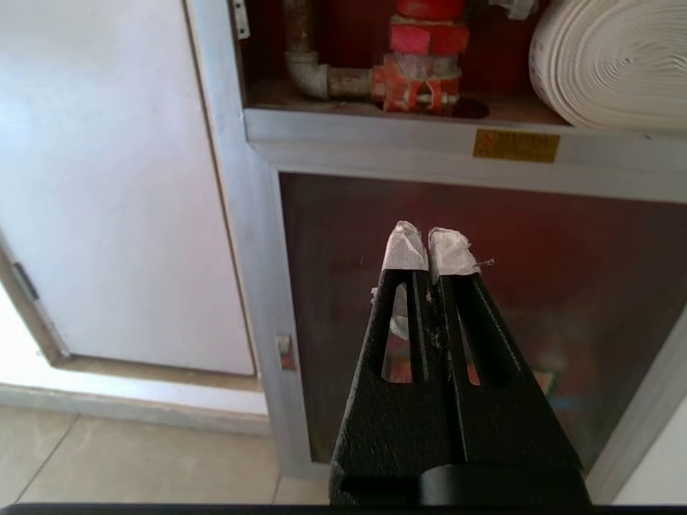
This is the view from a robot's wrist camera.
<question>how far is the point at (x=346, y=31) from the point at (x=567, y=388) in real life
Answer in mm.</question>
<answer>624 millimeters</answer>
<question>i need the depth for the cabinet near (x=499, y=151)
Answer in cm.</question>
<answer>50.0 centimeters</answer>
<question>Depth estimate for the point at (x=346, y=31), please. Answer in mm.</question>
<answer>557 millimeters</answer>
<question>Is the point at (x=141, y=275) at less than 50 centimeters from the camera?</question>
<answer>No</answer>
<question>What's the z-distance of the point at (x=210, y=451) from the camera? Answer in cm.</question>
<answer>126.4 centimeters</answer>
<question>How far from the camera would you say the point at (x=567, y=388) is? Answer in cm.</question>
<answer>72.1 centimeters</answer>
